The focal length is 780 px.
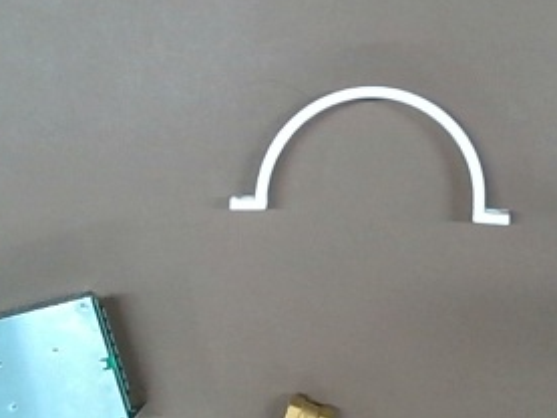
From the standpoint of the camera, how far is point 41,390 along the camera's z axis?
576 mm

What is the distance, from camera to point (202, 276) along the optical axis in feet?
1.94

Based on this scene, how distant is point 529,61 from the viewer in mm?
542

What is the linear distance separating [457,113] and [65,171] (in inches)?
11.38

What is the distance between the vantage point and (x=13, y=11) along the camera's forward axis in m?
0.58

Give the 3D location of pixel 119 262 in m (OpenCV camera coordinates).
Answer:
(-0.116, 0.040, 0.595)

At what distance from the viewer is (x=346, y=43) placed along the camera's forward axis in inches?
21.86

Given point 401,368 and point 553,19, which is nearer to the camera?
point 553,19

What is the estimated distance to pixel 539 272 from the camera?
0.56 meters

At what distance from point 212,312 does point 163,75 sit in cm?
17.8

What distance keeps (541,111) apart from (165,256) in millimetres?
295

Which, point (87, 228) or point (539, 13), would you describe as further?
point (87, 228)

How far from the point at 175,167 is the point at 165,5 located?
0.382ft

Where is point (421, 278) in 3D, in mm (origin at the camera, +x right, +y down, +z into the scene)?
(106, 52, 571)

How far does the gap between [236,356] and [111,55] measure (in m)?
0.24

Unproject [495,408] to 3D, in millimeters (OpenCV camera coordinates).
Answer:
(165, 152, 578)

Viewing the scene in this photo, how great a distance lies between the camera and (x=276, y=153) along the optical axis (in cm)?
54.9

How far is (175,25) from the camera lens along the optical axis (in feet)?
1.86

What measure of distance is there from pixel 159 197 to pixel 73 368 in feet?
0.45

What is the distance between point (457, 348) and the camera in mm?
575

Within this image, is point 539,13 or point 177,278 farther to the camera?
point 177,278
